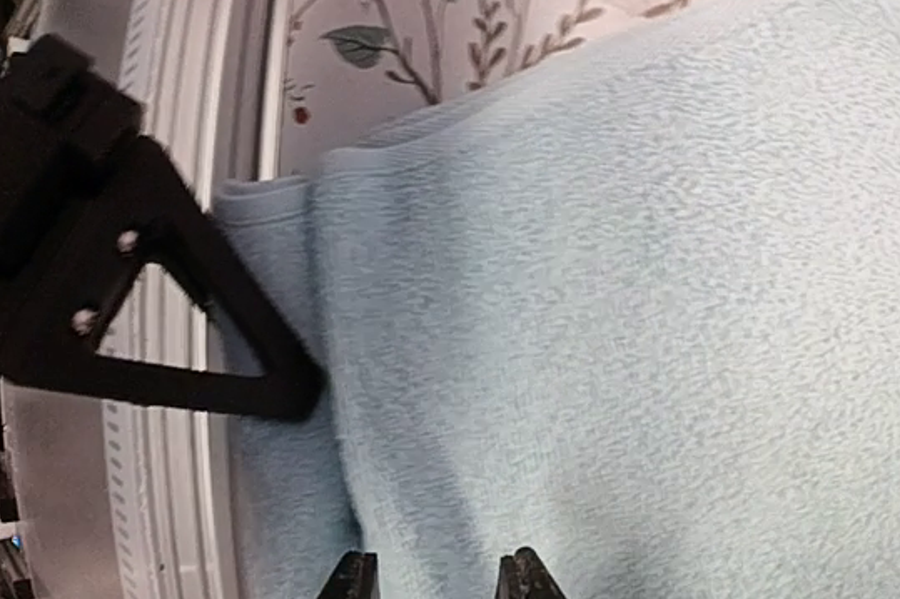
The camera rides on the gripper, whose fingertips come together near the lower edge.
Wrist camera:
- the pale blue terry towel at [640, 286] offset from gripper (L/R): Right 41 millimetres
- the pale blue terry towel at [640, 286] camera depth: 109 millimetres
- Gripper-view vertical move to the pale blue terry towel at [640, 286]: Up
